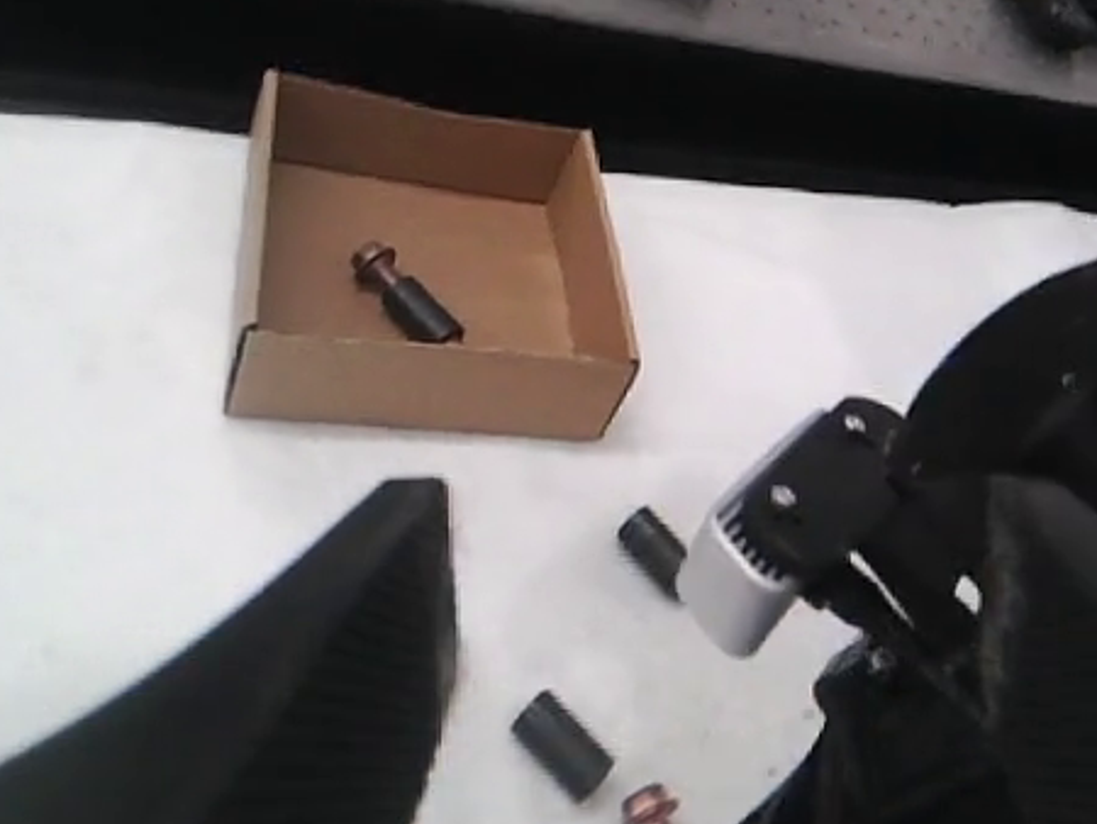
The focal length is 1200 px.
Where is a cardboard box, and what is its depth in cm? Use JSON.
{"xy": [425, 388], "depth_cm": 46.7}
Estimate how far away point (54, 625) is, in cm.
37.8
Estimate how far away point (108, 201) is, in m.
0.51
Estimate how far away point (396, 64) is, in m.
0.64
